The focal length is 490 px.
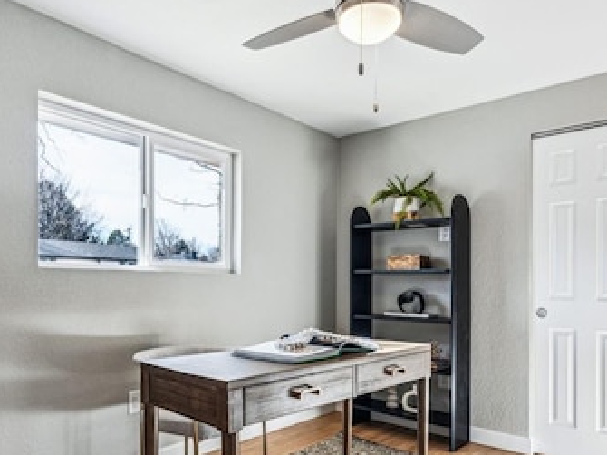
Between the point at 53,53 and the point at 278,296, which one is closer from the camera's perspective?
the point at 53,53

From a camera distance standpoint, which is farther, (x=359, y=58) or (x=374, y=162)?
(x=374, y=162)

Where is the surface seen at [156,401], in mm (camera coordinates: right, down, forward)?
(-520, 619, 1643)

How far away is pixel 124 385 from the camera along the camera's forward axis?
2576 mm

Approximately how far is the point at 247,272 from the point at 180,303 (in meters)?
0.63

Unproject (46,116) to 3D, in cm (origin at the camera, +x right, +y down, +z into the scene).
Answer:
(-133, -55, 257)

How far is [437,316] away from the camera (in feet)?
11.6

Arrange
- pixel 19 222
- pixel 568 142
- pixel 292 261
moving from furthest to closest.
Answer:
pixel 292 261 > pixel 568 142 > pixel 19 222

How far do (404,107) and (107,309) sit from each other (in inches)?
97.5

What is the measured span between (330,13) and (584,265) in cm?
222

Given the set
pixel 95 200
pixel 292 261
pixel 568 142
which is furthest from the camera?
pixel 292 261

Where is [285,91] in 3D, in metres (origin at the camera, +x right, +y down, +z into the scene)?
(-0.13, -0.89, 3.43)

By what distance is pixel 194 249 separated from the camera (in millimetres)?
3239

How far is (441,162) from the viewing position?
12.4 feet

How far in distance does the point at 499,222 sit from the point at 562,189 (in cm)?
42

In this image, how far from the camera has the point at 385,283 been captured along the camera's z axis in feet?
13.3

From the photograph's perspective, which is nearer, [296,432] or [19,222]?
[19,222]

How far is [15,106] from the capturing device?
7.73 ft

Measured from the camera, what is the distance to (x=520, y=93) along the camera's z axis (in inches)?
137

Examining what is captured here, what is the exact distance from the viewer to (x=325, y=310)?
4134 millimetres

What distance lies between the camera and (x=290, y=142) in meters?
3.94

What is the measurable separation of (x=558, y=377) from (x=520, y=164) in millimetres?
1426

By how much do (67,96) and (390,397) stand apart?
2920 mm
